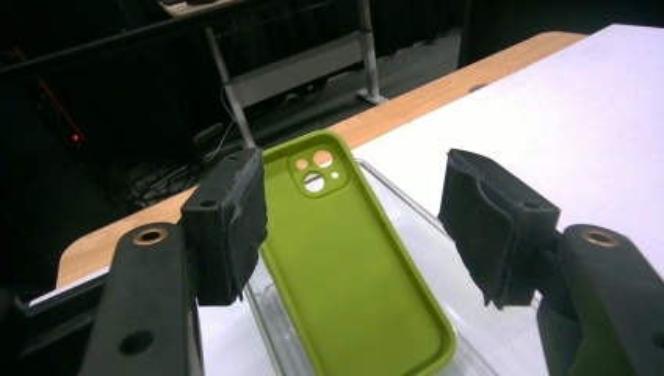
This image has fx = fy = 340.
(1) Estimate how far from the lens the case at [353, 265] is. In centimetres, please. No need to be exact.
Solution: about 20 centimetres
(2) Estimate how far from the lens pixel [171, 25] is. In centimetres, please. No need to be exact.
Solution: about 85 centimetres
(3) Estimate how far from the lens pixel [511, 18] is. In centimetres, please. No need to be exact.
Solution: about 124 centimetres
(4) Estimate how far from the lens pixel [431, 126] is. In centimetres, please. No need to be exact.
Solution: about 38 centimetres
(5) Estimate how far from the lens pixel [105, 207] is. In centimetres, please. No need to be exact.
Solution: about 121 centimetres
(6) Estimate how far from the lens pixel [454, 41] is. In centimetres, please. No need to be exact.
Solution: about 240 centimetres
